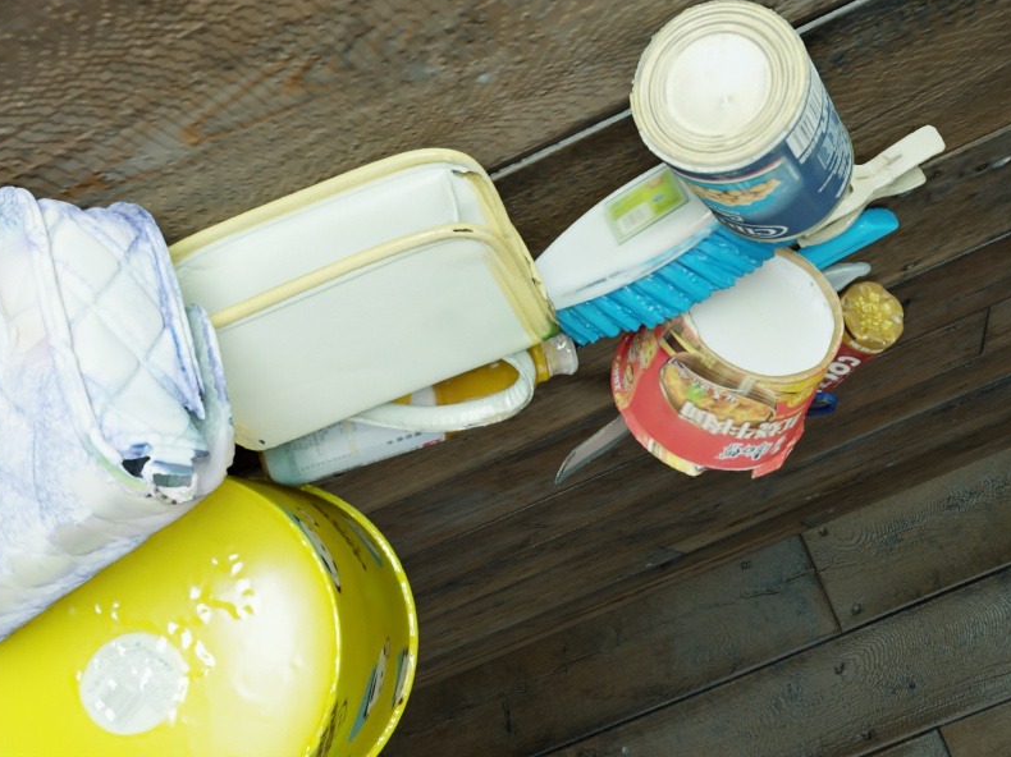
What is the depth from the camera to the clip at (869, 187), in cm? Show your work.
Opposite edges: (797, 237), (945, 147)
Physical size parallel to the image plane ≈ 10.3 cm
Size in the image = √((945 − 797)² + (237 − 147)²) = 173 px
Focal length ≈ 1170 px
Distance from the camera = focal length × physical size ÷ size in the image = 1170 × 10.3 ÷ 173 = 69.7 cm
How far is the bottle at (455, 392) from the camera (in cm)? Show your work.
Opposite edges: (269, 479), (576, 358)
Physical size parallel to the image plane ≈ 19.3 cm
Size in the image = √((576 − 269)² + (479 − 358)²) = 330 px
Distance from the camera = focal length × physical size ÷ size in the image = 1170 × 19.3 ÷ 330 = 68.4 cm
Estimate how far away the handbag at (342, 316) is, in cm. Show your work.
Opposite edges: (220, 353), (523, 239)
Physical size parallel to the image plane ≈ 15.3 cm
Size in the image = √((523 − 220)² + (353 − 239)²) = 324 px
Distance from the camera = focal length × physical size ÷ size in the image = 1170 × 15.3 ÷ 324 = 55.2 cm
